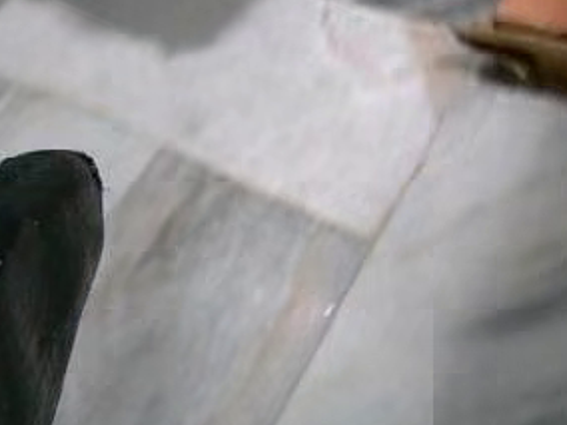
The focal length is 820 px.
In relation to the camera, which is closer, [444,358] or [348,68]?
[444,358]

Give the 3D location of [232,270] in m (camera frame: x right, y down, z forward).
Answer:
(-0.053, 0.061, 0.874)

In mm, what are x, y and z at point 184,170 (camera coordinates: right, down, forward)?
(-114, -50, 950)

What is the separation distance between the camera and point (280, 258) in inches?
34.10

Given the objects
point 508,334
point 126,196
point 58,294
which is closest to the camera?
point 58,294

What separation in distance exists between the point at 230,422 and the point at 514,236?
0.334 metres

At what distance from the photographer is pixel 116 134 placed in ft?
3.284

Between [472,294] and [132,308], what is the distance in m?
0.359

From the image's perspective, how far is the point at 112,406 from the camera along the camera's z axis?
2.772 feet

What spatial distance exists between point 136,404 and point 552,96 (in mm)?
546

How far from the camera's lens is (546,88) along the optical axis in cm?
87.5

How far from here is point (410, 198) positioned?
858mm

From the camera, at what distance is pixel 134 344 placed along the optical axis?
0.868m

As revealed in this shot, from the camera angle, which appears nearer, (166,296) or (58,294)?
(58,294)

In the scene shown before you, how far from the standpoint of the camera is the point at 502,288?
0.792 metres

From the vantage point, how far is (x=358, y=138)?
0.906m

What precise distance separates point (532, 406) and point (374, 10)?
1.663 ft

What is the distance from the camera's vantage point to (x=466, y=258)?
81.4cm

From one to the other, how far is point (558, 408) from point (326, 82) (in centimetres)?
44.5

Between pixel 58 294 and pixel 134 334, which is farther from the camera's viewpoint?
pixel 134 334

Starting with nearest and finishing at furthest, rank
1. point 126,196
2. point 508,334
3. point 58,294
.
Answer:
point 58,294, point 508,334, point 126,196

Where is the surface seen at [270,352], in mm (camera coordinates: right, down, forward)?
(-12, 139, 822)

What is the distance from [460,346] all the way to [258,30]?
480mm
